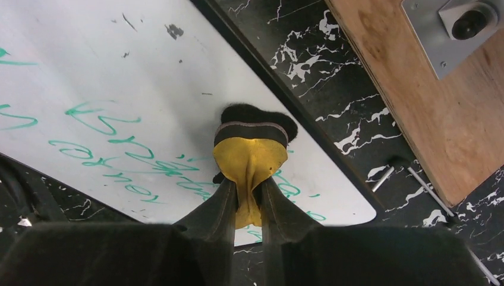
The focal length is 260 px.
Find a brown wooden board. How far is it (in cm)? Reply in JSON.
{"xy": [447, 111], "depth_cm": 30.7}
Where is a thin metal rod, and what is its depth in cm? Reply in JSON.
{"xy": [410, 170], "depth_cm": 32.4}
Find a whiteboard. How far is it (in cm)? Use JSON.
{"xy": [123, 72], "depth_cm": 12.0}
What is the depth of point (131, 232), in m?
0.033
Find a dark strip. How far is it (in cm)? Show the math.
Pixel: (249, 132)
Edge pixels: (216, 134), (286, 136)
Size in the image = sqrt((286 - 216)**2 + (136 - 134)**2) = 70 px
Actual size ~ 3.4 cm
Depth = focal length * actual size / size in the image = 260 * 3.4 / 70 = 12.6 cm
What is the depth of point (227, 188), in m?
0.116
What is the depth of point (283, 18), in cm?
25.3
